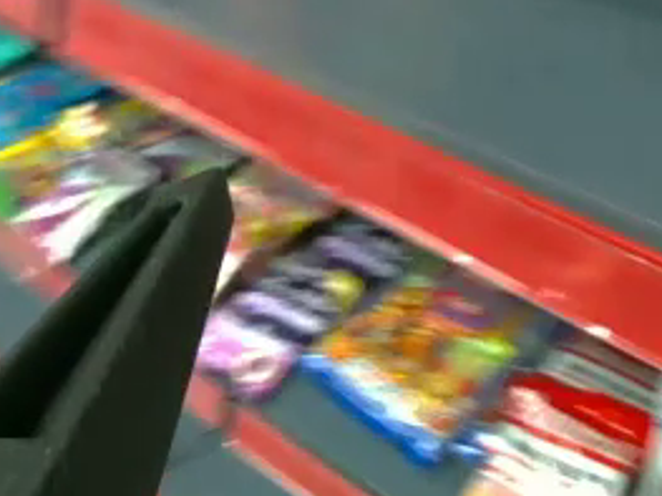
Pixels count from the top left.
Q: How far does the camera sit from pixel [514, 258]?
A: 31.7 centimetres
Q: How far does the camera sit from pixel [33, 394]?
A: 9.2 centimetres
Q: How far does the camera sit from pixel [336, 426]?
A: 74.3 centimetres
